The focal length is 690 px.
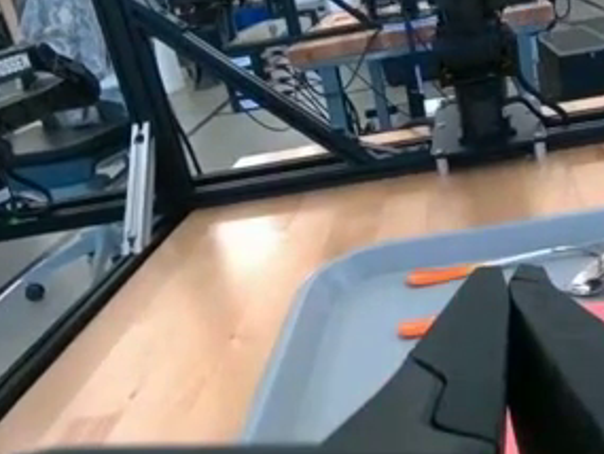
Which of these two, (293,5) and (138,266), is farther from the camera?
(293,5)

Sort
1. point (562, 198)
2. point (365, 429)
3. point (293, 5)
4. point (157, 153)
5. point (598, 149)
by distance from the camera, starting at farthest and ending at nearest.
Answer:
point (293, 5) → point (157, 153) → point (598, 149) → point (562, 198) → point (365, 429)

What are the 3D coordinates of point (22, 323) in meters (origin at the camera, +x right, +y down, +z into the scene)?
(-0.230, 0.080, 0.641)

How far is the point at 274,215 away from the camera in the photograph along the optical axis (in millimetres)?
739

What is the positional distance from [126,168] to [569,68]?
182.9 cm

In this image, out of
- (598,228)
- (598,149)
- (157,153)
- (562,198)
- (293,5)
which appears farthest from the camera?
(293,5)

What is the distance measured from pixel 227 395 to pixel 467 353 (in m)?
0.394

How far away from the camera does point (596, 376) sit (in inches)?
2.62

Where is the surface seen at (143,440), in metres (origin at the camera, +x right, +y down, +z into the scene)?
(-0.090, 0.125, 0.438)

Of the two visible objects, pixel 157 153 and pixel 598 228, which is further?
pixel 157 153

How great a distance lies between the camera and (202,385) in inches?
18.62

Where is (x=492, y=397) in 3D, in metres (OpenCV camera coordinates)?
(0.018, 0.016, 0.064)

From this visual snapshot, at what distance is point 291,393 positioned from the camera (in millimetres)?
418

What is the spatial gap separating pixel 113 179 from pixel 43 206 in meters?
0.078

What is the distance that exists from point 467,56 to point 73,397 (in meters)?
0.474

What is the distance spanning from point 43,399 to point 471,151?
0.455 meters

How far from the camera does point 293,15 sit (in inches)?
74.15

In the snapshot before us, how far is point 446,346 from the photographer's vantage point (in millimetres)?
74

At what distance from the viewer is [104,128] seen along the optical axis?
804mm

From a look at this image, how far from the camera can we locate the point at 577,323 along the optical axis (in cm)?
7.9

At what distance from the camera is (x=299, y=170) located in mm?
800

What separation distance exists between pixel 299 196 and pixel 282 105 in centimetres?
10.3

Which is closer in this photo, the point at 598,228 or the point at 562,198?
the point at 598,228
